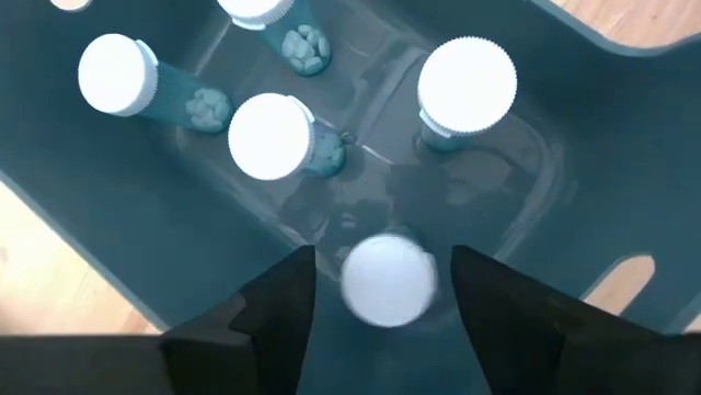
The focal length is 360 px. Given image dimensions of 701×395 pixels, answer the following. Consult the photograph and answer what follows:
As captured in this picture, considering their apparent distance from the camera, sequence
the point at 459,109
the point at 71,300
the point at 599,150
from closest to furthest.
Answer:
the point at 459,109, the point at 599,150, the point at 71,300

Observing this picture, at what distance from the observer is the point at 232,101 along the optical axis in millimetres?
176

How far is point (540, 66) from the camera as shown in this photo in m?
0.13

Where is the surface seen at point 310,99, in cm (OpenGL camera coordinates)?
(-2.0, 4.8, -17.0)

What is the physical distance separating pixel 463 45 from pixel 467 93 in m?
0.01

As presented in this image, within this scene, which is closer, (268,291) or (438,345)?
(268,291)

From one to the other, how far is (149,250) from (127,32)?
9.3 centimetres

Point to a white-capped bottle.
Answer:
(390, 279)

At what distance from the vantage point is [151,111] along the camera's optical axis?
0.423 ft

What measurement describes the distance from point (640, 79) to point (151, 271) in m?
0.16

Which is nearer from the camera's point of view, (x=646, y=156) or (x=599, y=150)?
(x=646, y=156)

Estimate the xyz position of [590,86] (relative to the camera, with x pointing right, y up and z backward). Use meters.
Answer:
(0.080, 0.038, -0.118)

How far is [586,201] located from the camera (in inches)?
5.17

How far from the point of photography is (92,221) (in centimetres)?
11.2

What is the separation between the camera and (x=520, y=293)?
7.2 centimetres

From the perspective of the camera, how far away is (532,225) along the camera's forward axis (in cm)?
15.4

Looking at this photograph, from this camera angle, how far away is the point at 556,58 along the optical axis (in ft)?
0.39
